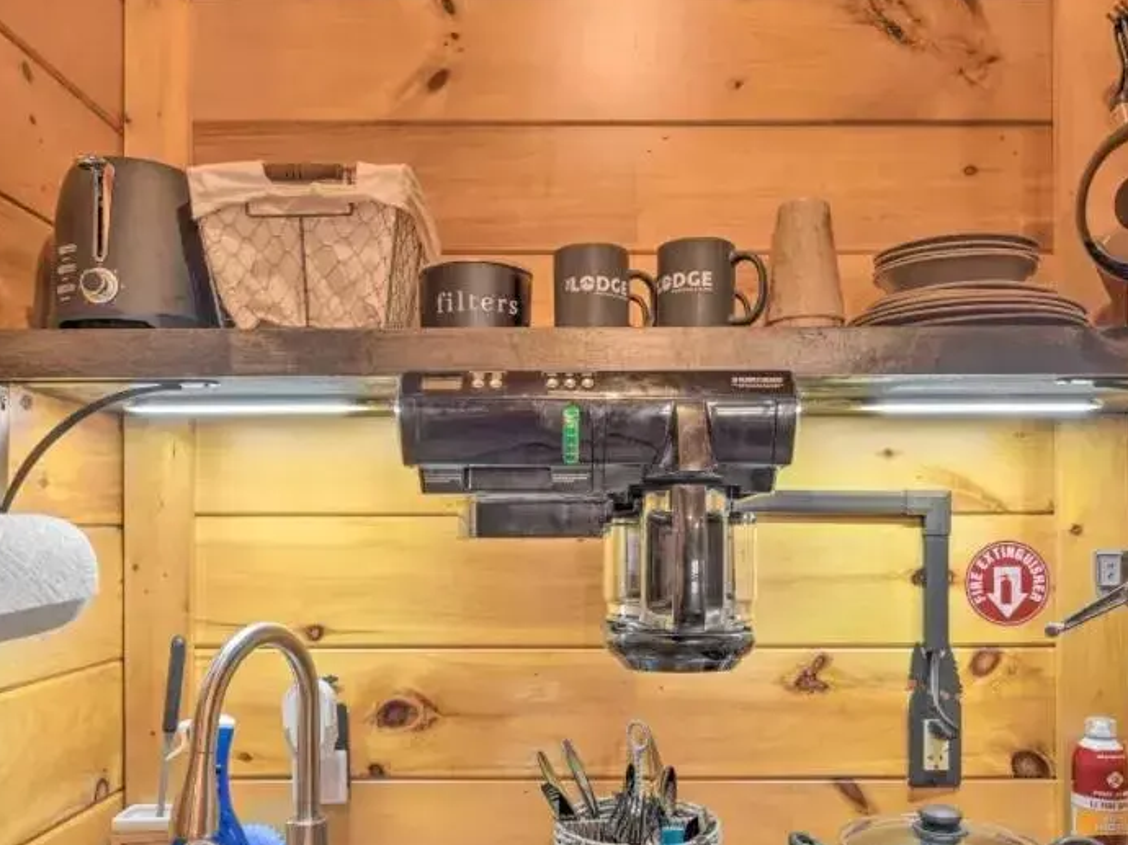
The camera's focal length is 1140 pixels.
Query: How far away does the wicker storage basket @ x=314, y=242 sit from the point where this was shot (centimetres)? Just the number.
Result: 101.5
